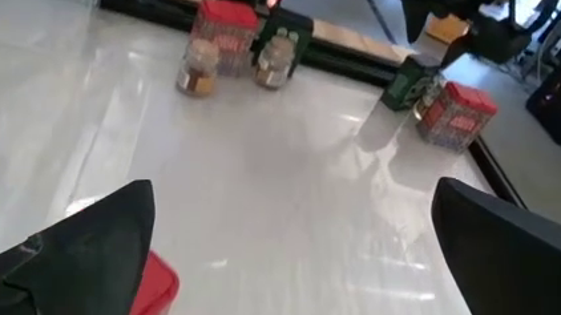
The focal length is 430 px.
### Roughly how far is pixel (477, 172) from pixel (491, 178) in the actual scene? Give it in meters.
About 0.019 m, straight-line.

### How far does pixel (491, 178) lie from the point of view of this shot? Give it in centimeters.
Looks like 57.7 cm.

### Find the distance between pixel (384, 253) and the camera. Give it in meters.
Close to 0.417 m.

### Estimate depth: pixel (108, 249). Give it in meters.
Roughly 0.079 m from the viewpoint.

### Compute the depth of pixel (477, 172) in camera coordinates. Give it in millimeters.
Depth: 590 mm.

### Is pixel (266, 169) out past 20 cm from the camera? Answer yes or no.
Yes

